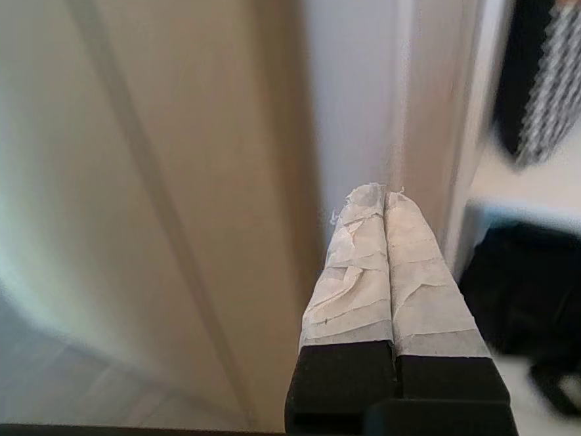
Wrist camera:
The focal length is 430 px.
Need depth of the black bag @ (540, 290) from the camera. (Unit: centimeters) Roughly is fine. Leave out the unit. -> 87
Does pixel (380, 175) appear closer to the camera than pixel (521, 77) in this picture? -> Yes.
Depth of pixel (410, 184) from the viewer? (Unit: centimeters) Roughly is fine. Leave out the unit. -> 46
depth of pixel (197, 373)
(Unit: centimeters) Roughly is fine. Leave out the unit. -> 86
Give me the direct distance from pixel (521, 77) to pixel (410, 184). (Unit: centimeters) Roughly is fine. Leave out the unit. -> 25
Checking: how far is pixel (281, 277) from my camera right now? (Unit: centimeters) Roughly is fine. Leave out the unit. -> 48
